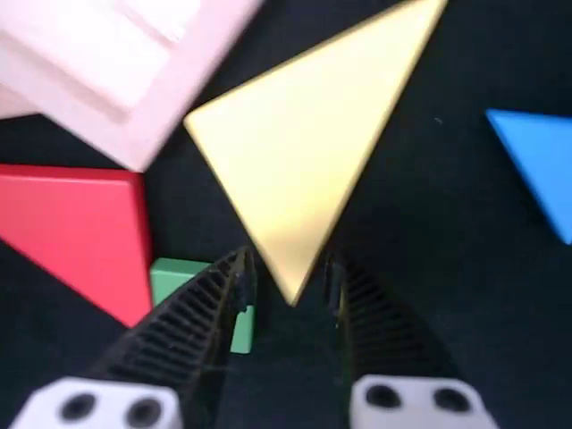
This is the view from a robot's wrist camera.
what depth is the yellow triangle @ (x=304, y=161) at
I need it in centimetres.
11.4 cm

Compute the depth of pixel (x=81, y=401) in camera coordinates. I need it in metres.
0.074 m

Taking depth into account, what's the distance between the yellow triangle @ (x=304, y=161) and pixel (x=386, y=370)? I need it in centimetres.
5.8 cm

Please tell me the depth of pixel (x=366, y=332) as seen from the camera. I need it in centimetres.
9.2 cm

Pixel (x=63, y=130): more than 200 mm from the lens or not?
no

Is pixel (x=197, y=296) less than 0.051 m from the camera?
no

